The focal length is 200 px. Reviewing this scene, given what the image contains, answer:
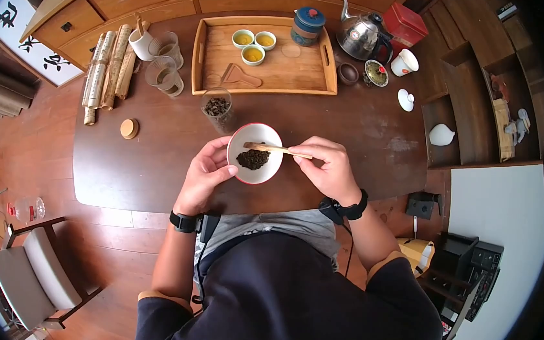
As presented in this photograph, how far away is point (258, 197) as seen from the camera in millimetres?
497

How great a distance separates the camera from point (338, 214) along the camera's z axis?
0.388m

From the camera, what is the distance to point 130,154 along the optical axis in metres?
0.432

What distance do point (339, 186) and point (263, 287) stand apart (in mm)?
215

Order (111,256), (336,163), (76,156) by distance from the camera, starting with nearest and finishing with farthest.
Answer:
(336,163)
(76,156)
(111,256)

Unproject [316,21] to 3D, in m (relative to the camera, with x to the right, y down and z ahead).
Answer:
(0.119, -0.360, 0.379)

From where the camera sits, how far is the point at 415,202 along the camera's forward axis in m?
1.364

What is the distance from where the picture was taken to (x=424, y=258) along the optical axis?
110.0 cm

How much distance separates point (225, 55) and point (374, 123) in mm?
464

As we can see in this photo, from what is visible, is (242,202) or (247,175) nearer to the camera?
(247,175)

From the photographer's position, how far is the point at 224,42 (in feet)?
1.490

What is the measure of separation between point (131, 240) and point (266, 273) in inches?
45.04

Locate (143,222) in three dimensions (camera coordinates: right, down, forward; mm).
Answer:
(-774, 333, 993)

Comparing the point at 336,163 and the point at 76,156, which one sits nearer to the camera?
the point at 336,163

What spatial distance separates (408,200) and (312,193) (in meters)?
1.375

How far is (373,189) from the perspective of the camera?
51.8 cm

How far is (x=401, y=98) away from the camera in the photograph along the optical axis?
1.728 ft

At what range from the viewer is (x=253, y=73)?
0.463 m

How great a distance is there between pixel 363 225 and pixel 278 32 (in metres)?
0.550

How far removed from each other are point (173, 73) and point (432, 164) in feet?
6.925

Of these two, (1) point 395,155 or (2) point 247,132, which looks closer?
(2) point 247,132

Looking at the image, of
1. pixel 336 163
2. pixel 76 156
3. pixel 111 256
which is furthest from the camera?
pixel 111 256

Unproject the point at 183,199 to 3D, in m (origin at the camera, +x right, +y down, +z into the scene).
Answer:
(-0.165, 0.058, 0.345)
